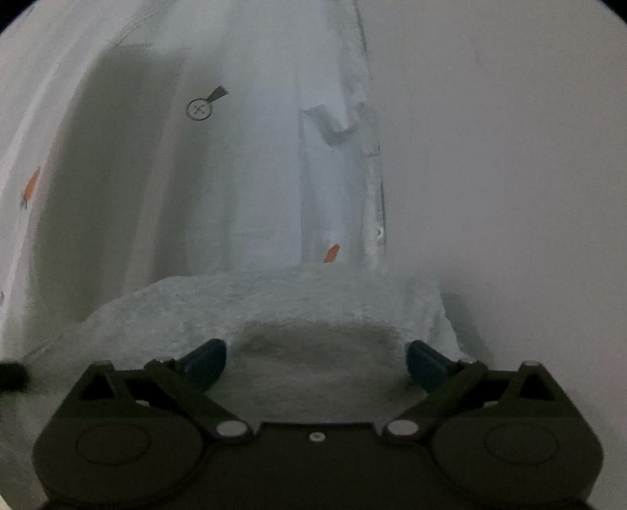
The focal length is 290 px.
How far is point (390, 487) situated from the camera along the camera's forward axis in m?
0.04

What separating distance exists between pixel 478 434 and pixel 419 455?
0.046ft

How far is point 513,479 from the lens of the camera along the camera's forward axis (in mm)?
34

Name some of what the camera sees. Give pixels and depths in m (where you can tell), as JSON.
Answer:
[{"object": "white sheet", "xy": [255, 156]}, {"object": "plain white wall", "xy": [509, 176], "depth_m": 0.150}]

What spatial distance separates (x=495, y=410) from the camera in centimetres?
5.6

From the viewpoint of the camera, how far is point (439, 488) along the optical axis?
38 mm

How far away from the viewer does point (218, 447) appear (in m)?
0.05

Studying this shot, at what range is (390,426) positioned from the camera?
2.18 inches

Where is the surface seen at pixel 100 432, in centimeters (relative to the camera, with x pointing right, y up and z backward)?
(-4.8, -3.5, -4.3)

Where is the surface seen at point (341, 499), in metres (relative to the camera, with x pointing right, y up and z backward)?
(0.003, -0.038, -0.038)

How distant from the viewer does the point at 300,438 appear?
53 millimetres

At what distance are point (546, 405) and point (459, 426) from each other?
0.03 meters

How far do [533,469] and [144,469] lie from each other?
7.3cm

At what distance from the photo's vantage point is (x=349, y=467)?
0.148 feet
